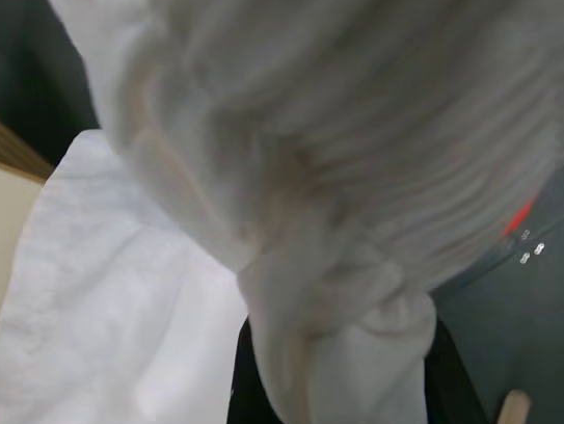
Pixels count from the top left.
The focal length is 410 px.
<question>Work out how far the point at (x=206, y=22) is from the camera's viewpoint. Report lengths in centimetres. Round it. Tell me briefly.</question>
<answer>The point at (x=206, y=22) lies at roughly 8 cm from the camera.</answer>
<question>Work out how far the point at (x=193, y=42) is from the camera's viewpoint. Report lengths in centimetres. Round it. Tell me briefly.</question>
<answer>The point at (x=193, y=42) lies at roughly 9 cm from the camera.</answer>
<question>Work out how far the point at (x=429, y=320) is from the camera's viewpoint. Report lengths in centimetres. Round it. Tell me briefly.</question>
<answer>The point at (x=429, y=320) lies at roughly 6 cm from the camera.</answer>
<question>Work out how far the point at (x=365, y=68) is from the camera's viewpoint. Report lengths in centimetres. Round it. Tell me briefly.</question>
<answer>The point at (x=365, y=68) lies at roughly 8 cm from the camera.</answer>
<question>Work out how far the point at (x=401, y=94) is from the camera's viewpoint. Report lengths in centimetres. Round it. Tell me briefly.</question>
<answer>The point at (x=401, y=94) lies at roughly 8 cm from the camera.</answer>
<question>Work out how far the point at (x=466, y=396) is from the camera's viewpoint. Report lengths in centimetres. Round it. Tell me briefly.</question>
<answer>The point at (x=466, y=396) lies at roughly 6 cm from the camera.</answer>
